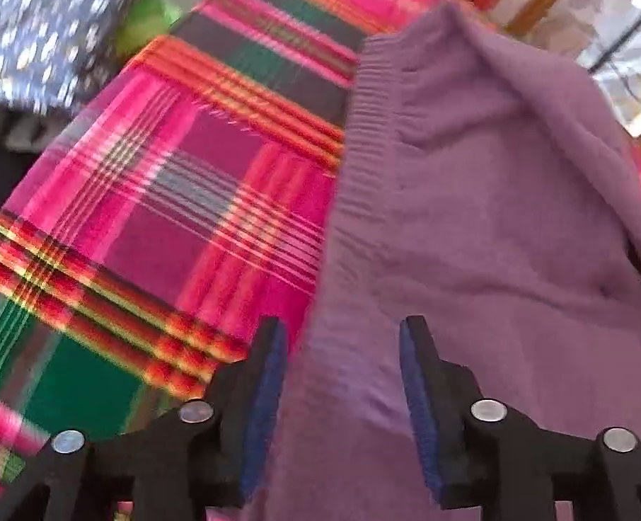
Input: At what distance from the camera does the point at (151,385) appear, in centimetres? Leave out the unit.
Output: 14.2
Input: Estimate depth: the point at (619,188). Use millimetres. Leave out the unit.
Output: 189
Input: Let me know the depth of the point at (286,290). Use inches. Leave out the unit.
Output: 7.0
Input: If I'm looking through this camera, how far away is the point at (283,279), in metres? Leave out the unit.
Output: 0.179
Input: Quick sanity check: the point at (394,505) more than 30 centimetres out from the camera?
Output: No.
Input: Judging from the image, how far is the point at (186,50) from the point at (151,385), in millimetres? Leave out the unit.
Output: 170
